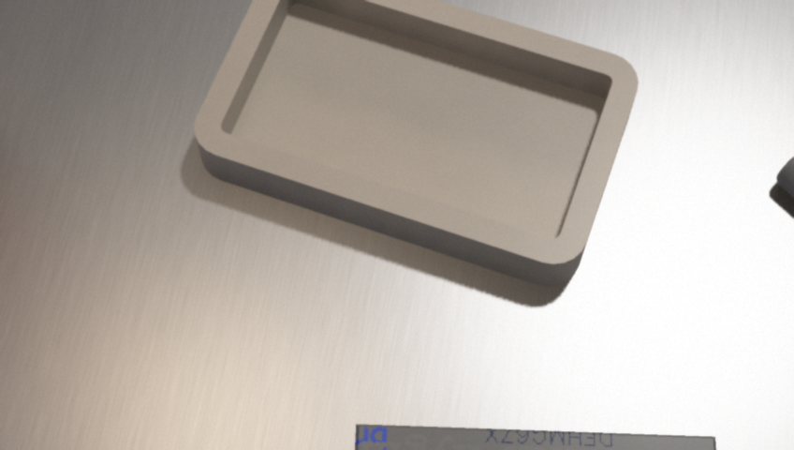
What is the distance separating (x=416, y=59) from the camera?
0.40 m

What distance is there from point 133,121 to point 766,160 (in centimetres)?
17.5

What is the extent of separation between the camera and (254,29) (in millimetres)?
389

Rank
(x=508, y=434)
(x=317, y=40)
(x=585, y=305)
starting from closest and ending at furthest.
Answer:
(x=508, y=434) → (x=585, y=305) → (x=317, y=40)

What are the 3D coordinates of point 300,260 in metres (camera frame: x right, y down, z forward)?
(-0.026, 0.009, 0.376)

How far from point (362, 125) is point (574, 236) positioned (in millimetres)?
68

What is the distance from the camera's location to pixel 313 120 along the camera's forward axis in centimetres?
39.1

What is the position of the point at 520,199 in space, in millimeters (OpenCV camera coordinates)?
(33, -7, 380)

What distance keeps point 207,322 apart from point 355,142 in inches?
2.52

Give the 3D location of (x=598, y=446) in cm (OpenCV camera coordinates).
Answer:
(4.6, 5.1, 32.5)

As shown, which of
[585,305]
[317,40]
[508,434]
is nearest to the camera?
[508,434]

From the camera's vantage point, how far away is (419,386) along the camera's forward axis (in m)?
0.36

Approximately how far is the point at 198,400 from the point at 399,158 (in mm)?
85

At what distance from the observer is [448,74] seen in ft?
1.30

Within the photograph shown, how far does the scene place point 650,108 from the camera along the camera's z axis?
1.299 ft

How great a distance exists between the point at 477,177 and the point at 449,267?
27 mm

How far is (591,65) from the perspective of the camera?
1.262ft

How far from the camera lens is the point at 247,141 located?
374 mm

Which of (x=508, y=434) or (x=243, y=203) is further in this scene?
(x=243, y=203)

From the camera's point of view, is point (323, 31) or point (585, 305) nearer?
point (585, 305)

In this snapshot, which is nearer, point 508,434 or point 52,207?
point 508,434

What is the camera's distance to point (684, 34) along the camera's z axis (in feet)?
1.33

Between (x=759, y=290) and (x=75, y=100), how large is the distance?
194 mm
